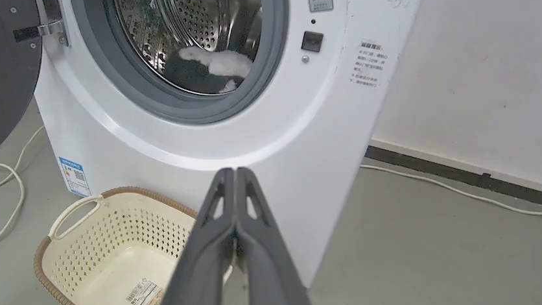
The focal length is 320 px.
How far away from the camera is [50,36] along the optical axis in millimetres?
484

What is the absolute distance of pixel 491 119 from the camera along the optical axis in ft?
2.901

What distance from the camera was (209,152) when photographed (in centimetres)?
52.7

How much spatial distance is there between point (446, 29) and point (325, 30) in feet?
1.897

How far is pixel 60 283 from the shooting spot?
1.649 ft

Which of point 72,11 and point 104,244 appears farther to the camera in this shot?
point 104,244

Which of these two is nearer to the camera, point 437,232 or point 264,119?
point 264,119

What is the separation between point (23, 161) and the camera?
0.838m

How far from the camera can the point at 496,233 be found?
0.857 metres

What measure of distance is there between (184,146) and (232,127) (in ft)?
0.353

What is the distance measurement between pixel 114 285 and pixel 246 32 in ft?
2.125

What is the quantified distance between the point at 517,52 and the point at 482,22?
0.353ft

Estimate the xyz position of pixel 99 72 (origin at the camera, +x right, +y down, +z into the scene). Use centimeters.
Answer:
(-29.4, -13.9, 51.4)

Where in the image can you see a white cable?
(21, 195)

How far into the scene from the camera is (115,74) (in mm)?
505

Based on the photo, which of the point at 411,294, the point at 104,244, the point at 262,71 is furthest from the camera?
the point at 411,294

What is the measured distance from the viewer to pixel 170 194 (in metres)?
0.598

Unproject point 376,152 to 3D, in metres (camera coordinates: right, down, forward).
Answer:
(0.319, 0.000, 1.023)
